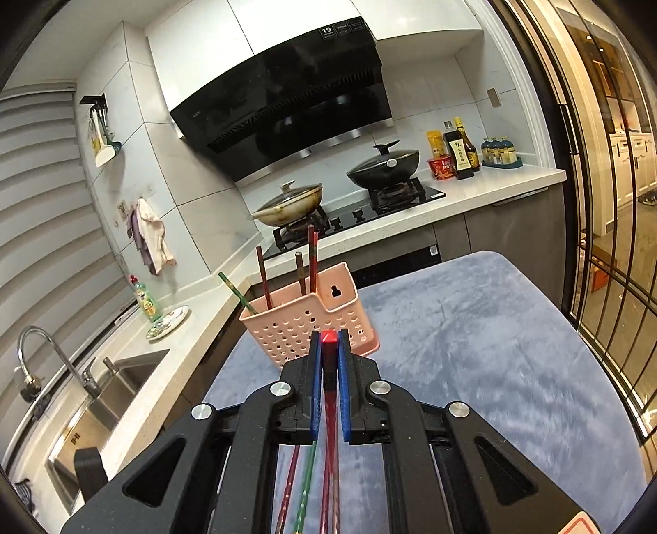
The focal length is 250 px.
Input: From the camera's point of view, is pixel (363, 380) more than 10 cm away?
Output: No.
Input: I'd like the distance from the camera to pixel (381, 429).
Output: 6.1 cm.
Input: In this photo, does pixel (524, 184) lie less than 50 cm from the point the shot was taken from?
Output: No.
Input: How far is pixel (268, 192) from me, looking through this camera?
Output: 133.5 cm.
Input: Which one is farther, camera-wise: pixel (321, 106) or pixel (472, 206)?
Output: Pixel (321, 106).
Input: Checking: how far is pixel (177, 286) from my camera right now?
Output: 95.5 cm.
